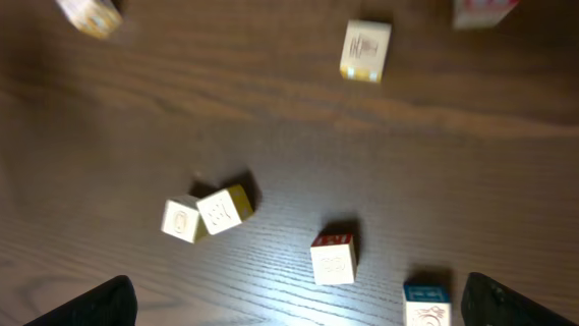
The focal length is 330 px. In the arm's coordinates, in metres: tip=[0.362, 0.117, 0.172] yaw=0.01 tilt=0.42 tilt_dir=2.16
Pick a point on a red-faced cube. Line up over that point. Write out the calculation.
Red-faced cube: at (332, 248)
Spot straight below the gripper: (345, 207)
Gap right in the picture ≈ -0.007 m
Gap up in the picture ≈ -0.027 m
Picture right, in the arm's axes = (cos(yaw), sin(yaw)) = (cos(0.01), sin(0.01)) = (1.000, 0.010)
Picture up, in the arm's axes = (-sin(yaw), cos(yaw)) = (-0.010, 1.000)
Move = gap right × picture right + gap up × picture up = -0.007 × (1.000, 0.010) + (-0.027) × (-0.010, 1.000) = (-0.007, -0.027) m
New position = tip + move = (0.362, 0.117) + (-0.007, -0.027) = (0.355, 0.090) m
Distance to move = √((-0.007)² + (-0.027)²) = 0.028 m
Lined up before moving (within 0.02 m)? 0.028 ≥ 0.02, so no
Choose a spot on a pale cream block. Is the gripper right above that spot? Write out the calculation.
Pale cream block: at (183, 224)
Spot straight below the gripper: (345, 207)
Gap right in the picture ≈ -0.132 m
Gap up in the picture ≈ -0.017 m
Picture right, in the arm's axes = (cos(yaw), sin(yaw)) = (cos(0.01), sin(0.01)) = (1.000, 0.010)
Picture up, in the arm's axes = (-sin(yaw), cos(yaw)) = (-0.010, 1.000)
Move = gap right × picture right + gap up × picture up = -0.132 × (1.000, 0.010) + (-0.017) × (-0.010, 1.000) = (-0.132, -0.018) m
New position = tip + move = (0.362, 0.117) + (-0.132, -0.018) = (0.230, 0.099) m
Distance to move = √((-0.132)² + (-0.018)²) = 0.133 m
Lined up (within 0.02 m)? 0.133 ≥ 0.02, so no
